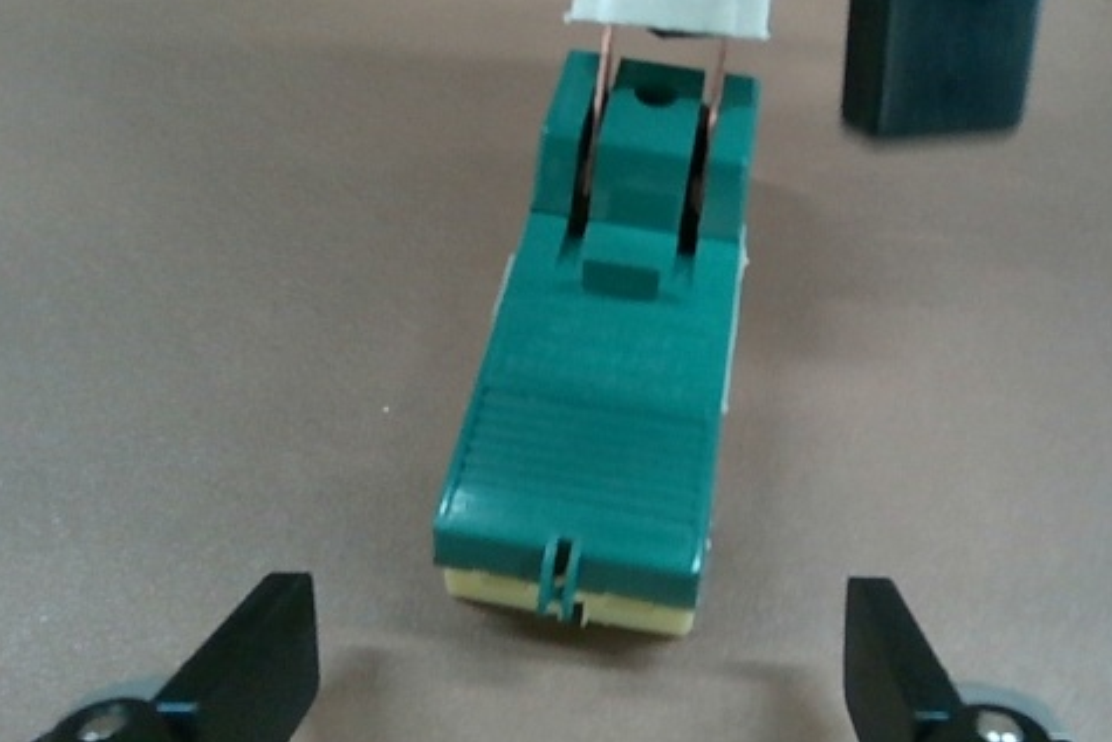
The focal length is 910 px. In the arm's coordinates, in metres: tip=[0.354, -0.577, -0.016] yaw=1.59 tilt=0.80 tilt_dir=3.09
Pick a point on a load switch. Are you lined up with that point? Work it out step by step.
Load switch: pixel (595, 394)
Where the gripper would land if lowered vertically: (580, 629)
Offset right in the image: about 0.002 m
Offset up in the image: about 0.029 m
Image right, in the arm's axes = (cos(yaw), sin(yaw)) = (cos(1.59), sin(1.59)) = (-0.019, 1.000)
Image up, in the arm's axes = (-sin(yaw), cos(yaw)) = (-1.000, -0.019)
Move = offset right * image right + offset up * image up = 0.002 * (-0.019, 1.000) + 0.029 * (-1.000, -0.019) = (-0.029, 0.001) m
Target = tip + move = (0.354, -0.577) + (-0.029, 0.001) = (0.325, -0.576) m
Length of the move = sqrt((-0.029)^2 + 0.001^2) = 0.029 m
Lined up (within 0.02 m)? 0.029 >= 0.02, so no
